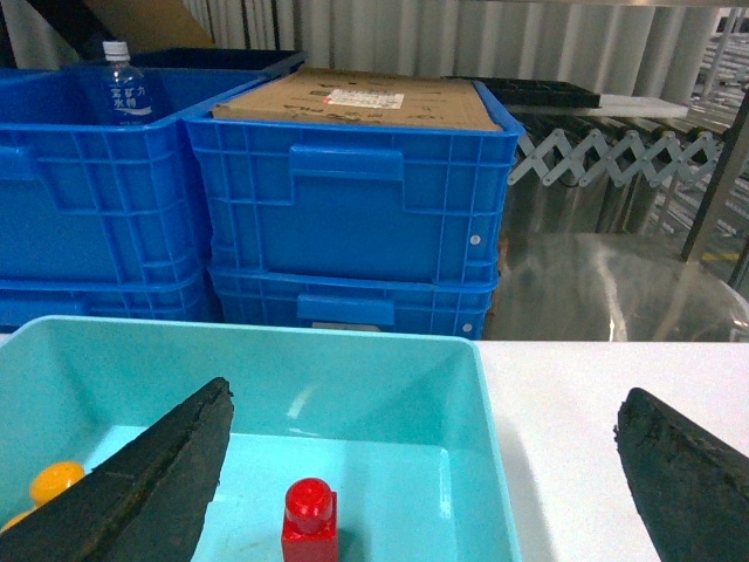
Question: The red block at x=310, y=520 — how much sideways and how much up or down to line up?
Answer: Left 49 millimetres, down 162 millimetres

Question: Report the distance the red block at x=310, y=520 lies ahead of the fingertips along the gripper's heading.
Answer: 79 millimetres

